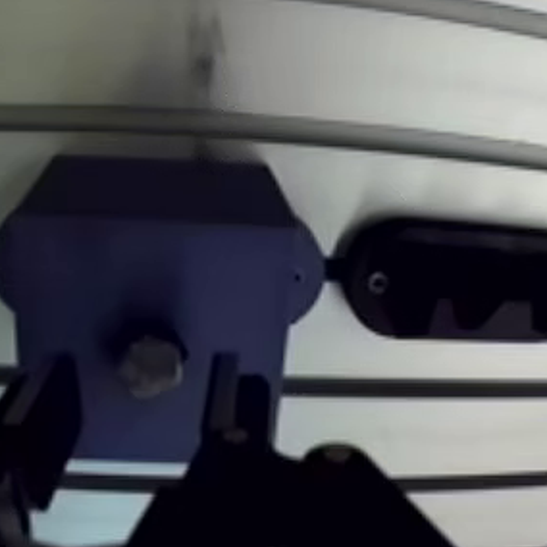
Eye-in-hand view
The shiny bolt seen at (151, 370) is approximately 1.8 cm in width.
